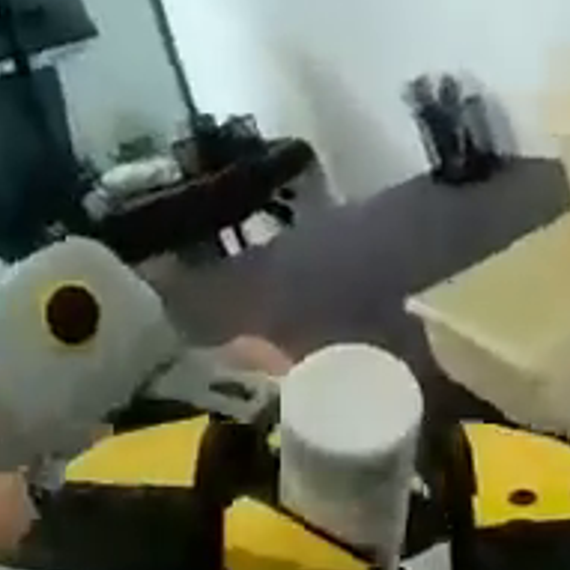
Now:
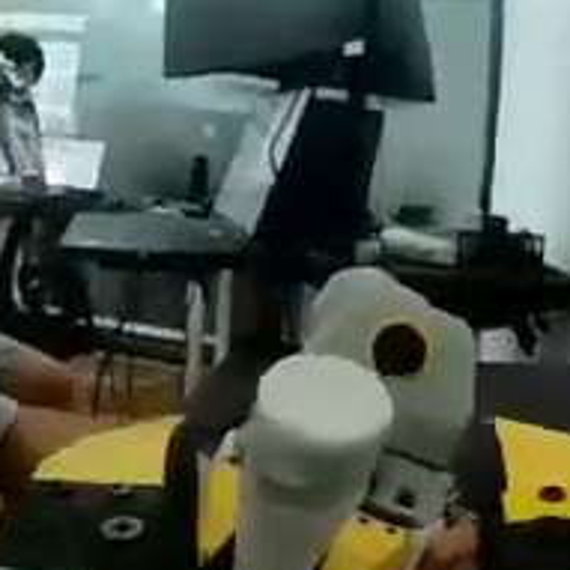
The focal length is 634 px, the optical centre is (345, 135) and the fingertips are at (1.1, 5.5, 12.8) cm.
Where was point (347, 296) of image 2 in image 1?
[15, 277]
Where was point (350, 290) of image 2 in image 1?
[21, 269]
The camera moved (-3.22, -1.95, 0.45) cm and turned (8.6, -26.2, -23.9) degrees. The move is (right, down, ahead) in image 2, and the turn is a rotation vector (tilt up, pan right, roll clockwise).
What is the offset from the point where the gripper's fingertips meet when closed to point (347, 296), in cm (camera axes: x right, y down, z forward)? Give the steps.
Match in image 1: (15, 277)
Lens distortion: too large to triangulate
Estimated depth ~ 25.5 cm
Right of the camera = (x - centre x) * depth / focal length = (347 - 345) * 25.5 / 634 = 0.1 cm
Down from the camera = (y - centre y) * depth / focal length = (296 - 135) * 25.5 / 634 = 6.5 cm
Offset = (right, down, depth) - fingertips = (0.1, 6.5, 25.5) - (1.1, 5.5, 12.8) = (-1.0, 1.0, 12.7) cm
If I closed now, would that point be between the fingertips? no
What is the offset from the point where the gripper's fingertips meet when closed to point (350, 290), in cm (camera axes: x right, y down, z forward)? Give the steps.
Match in image 1: (21, 269)
Lens distortion: too large to triangulate
Estimated depth ~ 25.8 cm
Right of the camera ~ 0.2 cm
Down from the camera ~ 6.5 cm
Offset = (right, down, depth) - fingertips = (0.2, 6.5, 25.8) - (1.1, 5.5, 12.8) = (-0.9, 1.0, 13.0) cm
If I closed now, would that point be between the fingertips? no
